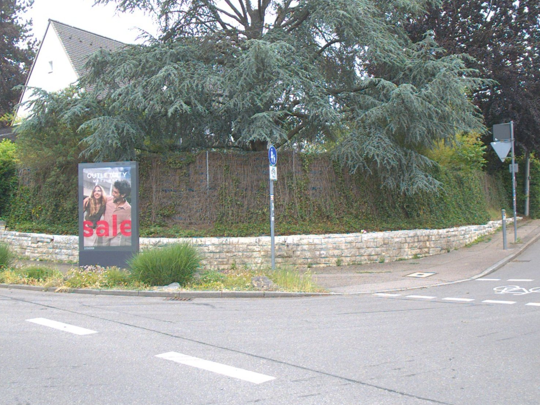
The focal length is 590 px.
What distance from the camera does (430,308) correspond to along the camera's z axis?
30.3ft

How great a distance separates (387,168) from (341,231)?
223 cm

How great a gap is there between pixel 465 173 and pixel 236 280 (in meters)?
17.5

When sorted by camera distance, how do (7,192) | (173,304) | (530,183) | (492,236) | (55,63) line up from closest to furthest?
(173,304) < (7,192) < (492,236) < (55,63) < (530,183)

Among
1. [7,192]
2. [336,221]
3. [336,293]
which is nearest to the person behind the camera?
[336,293]

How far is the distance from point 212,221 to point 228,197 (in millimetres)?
804

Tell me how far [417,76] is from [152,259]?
11181 mm

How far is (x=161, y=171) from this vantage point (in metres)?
17.2

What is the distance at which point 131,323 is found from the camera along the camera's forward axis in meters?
7.92

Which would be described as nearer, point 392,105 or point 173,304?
point 173,304

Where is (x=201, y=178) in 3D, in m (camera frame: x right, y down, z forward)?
(-2.00, -0.66, 17.06)

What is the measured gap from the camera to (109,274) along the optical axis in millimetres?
11858

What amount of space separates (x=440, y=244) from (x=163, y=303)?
1128 cm

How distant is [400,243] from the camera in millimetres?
17373

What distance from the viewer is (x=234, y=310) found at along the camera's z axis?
359 inches

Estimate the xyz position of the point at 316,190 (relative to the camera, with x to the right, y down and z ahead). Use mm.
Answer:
(1385, -333, 17479)

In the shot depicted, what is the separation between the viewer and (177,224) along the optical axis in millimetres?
16914

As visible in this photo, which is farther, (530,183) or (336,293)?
(530,183)

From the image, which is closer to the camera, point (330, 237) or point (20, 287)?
point (20, 287)

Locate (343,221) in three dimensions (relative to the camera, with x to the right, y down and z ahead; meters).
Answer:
(2.18, 0.53, 17.48)

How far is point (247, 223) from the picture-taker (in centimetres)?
1691

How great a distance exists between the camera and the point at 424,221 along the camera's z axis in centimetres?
1901

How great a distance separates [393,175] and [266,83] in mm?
5641
